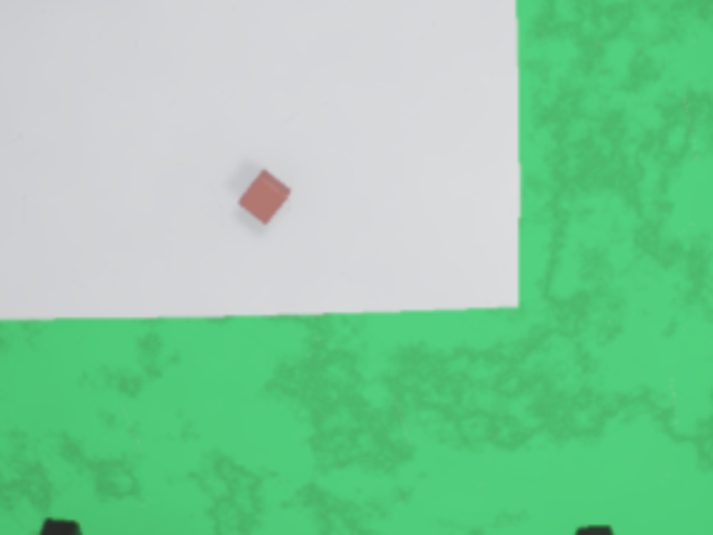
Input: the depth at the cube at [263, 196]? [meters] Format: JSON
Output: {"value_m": 0.409}
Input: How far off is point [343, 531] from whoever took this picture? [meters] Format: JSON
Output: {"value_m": 0.498}
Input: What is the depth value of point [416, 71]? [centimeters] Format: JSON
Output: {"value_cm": 40.5}
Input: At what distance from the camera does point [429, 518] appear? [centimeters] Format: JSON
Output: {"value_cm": 49.2}
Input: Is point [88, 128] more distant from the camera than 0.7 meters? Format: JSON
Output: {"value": false}
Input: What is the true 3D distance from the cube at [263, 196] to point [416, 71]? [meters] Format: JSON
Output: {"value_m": 0.101}
